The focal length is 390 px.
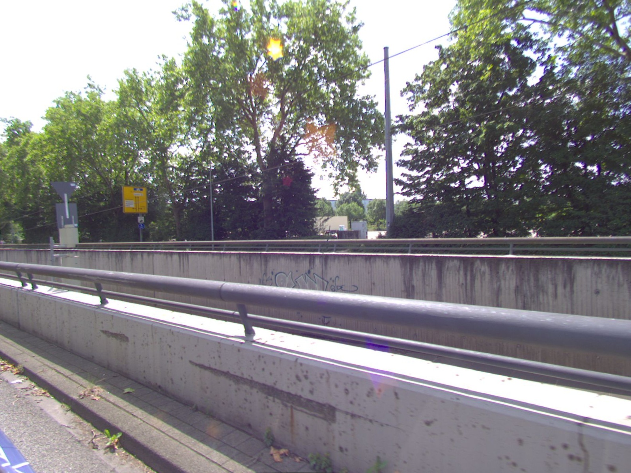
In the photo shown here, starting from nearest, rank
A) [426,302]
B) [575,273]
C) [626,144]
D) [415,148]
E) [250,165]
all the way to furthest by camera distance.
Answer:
[575,273] → [426,302] → [626,144] → [415,148] → [250,165]

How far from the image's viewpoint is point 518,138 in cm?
1806

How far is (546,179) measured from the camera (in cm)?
1966

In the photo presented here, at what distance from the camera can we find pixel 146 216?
41868 mm

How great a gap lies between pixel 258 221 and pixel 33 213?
4901 cm

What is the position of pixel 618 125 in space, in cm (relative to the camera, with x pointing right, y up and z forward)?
(1210, 433, 1619)

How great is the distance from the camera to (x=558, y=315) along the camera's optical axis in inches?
328

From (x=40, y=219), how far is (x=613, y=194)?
2743 inches

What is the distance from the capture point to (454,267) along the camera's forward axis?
9.60 metres

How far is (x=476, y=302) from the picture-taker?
934 centimetres

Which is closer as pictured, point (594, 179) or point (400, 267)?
point (400, 267)

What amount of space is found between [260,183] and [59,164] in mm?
21519

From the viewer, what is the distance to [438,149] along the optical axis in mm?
18799

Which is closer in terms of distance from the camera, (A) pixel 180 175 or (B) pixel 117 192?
(A) pixel 180 175

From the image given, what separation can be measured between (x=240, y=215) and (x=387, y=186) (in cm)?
1332

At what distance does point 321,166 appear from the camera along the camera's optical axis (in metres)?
33.3

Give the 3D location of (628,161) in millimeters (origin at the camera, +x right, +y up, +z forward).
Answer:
(12397, 2915, 16101)

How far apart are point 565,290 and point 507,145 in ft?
42.0

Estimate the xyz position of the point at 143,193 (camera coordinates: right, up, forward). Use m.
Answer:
(-17.76, 4.30, 39.98)

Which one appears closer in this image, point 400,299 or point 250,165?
point 400,299

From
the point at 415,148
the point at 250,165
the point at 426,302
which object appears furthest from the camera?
the point at 250,165

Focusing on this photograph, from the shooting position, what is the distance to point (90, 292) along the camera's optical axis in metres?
23.1

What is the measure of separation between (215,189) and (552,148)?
992 inches
